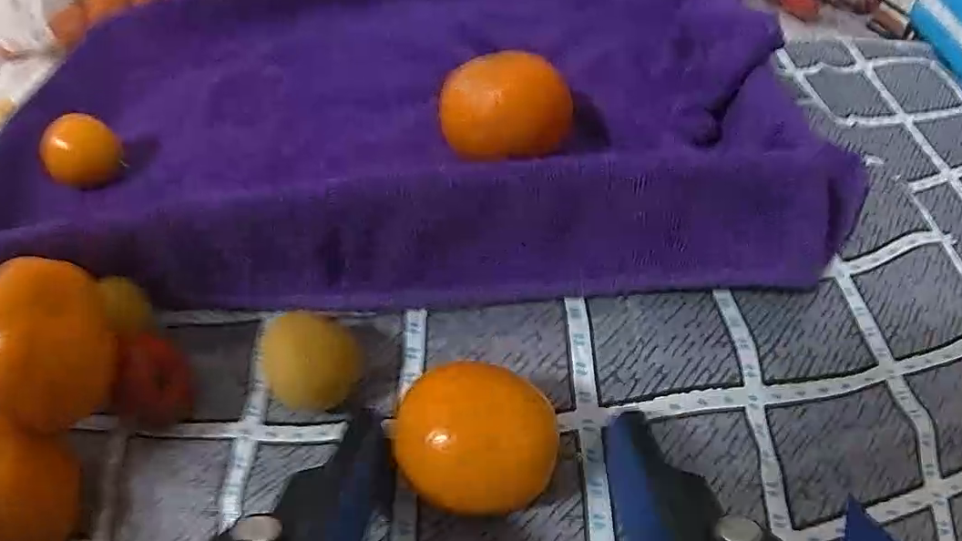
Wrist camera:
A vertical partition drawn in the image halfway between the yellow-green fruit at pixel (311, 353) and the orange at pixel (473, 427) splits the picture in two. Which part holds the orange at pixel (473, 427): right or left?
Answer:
Right
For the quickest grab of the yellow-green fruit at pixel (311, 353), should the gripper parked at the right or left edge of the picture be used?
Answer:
Left
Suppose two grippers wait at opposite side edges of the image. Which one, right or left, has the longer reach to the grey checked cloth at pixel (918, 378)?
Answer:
Left
